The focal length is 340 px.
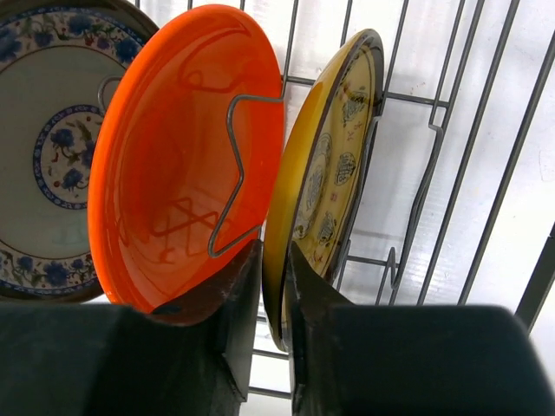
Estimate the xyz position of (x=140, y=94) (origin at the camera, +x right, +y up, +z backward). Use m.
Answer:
(-0.045, 0.035, -0.106)

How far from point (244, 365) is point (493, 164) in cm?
21.8

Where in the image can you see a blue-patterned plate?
[43,156]

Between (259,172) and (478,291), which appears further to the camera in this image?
(478,291)

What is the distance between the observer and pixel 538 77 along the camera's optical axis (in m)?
0.166

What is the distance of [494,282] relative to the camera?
258mm

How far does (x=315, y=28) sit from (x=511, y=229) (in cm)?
19.7

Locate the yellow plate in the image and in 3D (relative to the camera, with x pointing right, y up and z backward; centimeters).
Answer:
(325, 191), at (2.3, 0.8, -19.6)

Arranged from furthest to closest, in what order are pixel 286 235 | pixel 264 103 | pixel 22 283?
1. pixel 264 103
2. pixel 22 283
3. pixel 286 235

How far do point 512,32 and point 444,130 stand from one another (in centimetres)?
7.0

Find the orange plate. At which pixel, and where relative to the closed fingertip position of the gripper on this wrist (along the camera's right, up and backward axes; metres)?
(183, 173), offset (-0.041, 0.034, -0.006)

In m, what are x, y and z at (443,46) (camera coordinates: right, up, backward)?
(0.099, 0.100, -0.211)

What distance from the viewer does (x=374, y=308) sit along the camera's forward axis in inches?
1.35

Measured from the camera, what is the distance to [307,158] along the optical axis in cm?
11.4

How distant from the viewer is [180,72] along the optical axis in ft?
0.412

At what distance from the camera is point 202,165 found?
166 mm

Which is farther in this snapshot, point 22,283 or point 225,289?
point 22,283

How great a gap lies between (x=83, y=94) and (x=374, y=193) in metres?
0.183

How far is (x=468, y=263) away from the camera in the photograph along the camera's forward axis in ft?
0.835

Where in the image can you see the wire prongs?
(230, 130)

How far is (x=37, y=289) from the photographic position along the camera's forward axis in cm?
15.4
